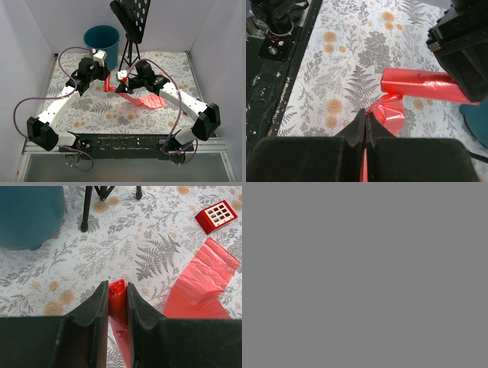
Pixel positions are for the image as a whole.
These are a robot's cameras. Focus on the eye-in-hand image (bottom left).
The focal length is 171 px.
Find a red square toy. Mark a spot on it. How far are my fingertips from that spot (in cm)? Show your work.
Where the fingertips would meet: at (118, 286), depth: about 14.9 cm
Red square toy: at (216, 215), depth: about 46.8 cm
Ahead = object depth - fingertip depth = 46.8 - 14.9 = 31.9 cm
Right of the fingertips: about 26.7 cm
Down from the fingertips: about -15.8 cm
Distance = sqrt(ahead^2 + right^2 + down^2) = sqrt(31.9^2 + 26.7^2 + (-15.8)^2) = 44.5 cm
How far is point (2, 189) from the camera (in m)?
0.206
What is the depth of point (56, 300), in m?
0.376
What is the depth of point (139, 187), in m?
0.443
